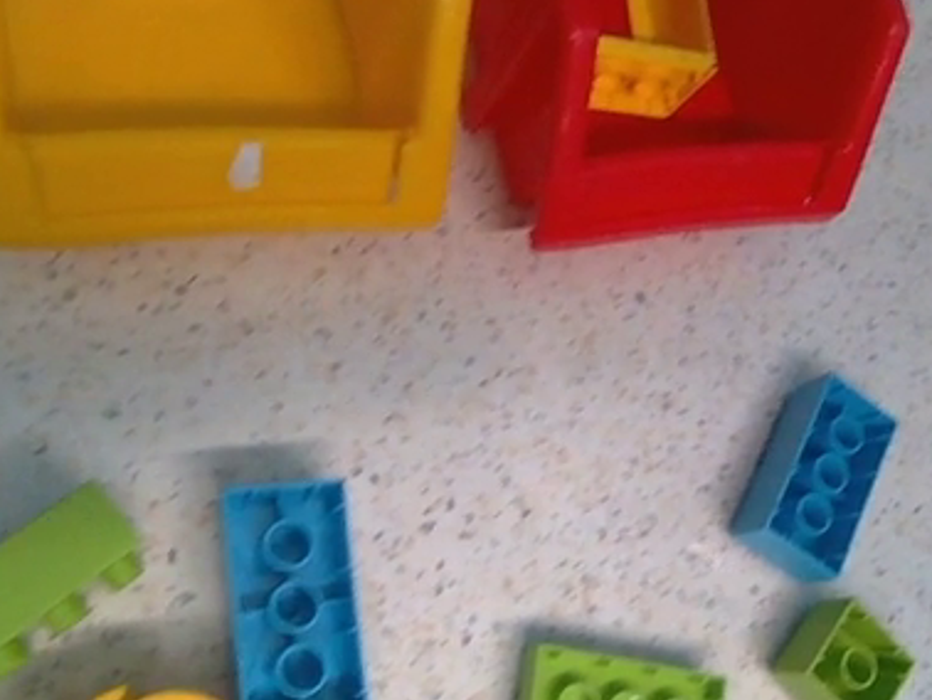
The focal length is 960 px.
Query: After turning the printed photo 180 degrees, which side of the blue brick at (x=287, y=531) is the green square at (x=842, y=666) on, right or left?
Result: left
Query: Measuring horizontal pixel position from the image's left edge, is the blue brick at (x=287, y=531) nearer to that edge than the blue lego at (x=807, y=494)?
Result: yes
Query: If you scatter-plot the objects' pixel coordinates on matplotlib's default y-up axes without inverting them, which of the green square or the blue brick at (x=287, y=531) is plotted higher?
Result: the green square
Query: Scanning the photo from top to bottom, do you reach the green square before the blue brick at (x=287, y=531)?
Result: no
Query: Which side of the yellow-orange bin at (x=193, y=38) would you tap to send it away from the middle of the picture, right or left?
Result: right
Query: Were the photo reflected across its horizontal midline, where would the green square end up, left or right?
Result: right
